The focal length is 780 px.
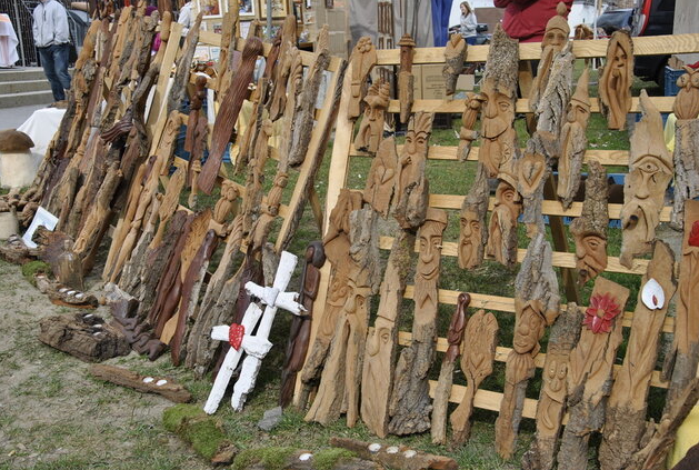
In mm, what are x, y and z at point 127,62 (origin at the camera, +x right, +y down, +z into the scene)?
(-1622, -1257, 5707)

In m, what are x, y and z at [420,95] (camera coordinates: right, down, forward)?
(0.88, -1.74, 9.72)

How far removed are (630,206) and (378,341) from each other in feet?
3.84

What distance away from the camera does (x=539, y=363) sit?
3.06 m

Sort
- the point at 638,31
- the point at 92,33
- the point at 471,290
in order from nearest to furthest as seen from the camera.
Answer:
the point at 471,290 < the point at 92,33 < the point at 638,31

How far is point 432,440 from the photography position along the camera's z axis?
3239mm

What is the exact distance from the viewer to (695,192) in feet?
9.22

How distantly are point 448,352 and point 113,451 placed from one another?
150 centimetres

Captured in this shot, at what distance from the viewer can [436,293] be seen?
3287mm

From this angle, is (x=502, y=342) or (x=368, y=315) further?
(x=502, y=342)

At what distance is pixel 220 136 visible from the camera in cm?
455

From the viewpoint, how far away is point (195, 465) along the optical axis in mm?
3243

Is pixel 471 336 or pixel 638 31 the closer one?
pixel 471 336

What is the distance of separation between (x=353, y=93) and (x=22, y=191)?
479 centimetres

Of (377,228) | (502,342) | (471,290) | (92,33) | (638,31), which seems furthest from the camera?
(638,31)

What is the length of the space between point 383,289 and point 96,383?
1653 millimetres

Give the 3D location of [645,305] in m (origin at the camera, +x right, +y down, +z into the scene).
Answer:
(1.07, 0.25, 2.84)

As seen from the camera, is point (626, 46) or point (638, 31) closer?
point (626, 46)

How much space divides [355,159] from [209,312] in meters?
4.95

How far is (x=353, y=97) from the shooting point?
3.65 m

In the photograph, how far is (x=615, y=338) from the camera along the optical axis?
2886 millimetres

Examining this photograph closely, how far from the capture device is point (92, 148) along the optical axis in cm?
582

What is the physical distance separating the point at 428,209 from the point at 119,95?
10.8 feet
